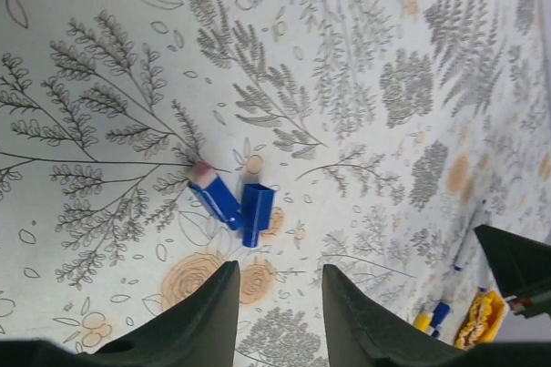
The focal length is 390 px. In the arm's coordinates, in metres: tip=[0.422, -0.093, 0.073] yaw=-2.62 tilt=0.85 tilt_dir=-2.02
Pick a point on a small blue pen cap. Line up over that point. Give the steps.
Small blue pen cap: pixel (259, 195)
Where the gripper would land: (193, 219)
Offset right in the picture: about 0.032 m
Offset up in the picture: about 0.007 m
Picture right, in the arm's axes = (cos(yaw), sin(yaw)) = (cos(-2.62), sin(-2.62)) = (-0.867, -0.498)
Picture up, in the arm's axes = (-sin(yaw), cos(yaw)) = (0.498, -0.867)
Move = offset right * picture right + offset up * picture up = 0.032 * (-0.867, -0.498) + 0.007 * (0.498, -0.867) = (-0.024, -0.022) m
Goal = tip + move = (0.422, -0.093) + (-0.024, -0.022) = (0.398, -0.115) m
Distance to move = sqrt((-0.024)^2 + (-0.022)^2) = 0.033 m
Lined up already (within 0.02 m)? 0.033 >= 0.02, so no
